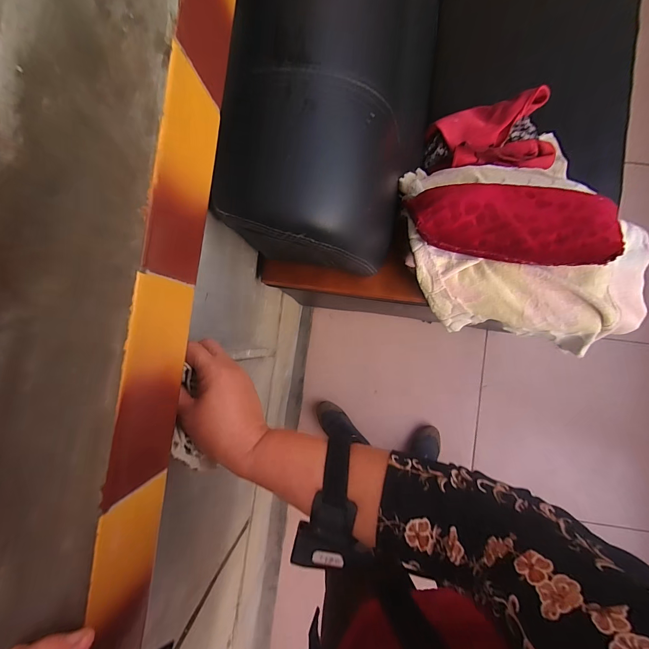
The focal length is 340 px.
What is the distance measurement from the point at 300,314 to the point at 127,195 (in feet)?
3.33

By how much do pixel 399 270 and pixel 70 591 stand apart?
1.855 feet

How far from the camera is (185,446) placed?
29.4 cm

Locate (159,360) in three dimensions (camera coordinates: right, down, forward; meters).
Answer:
(-0.121, 0.026, 0.247)

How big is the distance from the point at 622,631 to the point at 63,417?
315 mm

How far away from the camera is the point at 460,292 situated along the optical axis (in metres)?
0.57

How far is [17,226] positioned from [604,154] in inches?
44.05

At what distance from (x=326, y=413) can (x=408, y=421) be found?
298mm

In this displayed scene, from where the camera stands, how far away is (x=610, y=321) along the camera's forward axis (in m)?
0.58

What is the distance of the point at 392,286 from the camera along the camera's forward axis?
2.068ft

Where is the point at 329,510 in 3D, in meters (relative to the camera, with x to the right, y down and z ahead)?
(0.004, 0.146, 0.264)

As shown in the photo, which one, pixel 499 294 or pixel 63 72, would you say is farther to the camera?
pixel 499 294

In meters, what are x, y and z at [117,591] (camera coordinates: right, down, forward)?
(-0.143, 0.184, 0.232)

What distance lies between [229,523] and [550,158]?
1.06 metres

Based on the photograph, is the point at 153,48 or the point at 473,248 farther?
the point at 473,248

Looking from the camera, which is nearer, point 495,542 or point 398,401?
point 495,542

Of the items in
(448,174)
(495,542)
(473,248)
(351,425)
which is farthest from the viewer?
(351,425)

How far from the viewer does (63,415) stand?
0.20 m

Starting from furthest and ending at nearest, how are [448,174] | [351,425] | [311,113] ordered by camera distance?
1. [351,425]
2. [448,174]
3. [311,113]

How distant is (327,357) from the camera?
126.0 cm

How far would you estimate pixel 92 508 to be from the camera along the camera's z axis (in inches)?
8.04

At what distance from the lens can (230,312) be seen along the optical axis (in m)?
0.55

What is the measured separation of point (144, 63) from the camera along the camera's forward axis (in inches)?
8.42
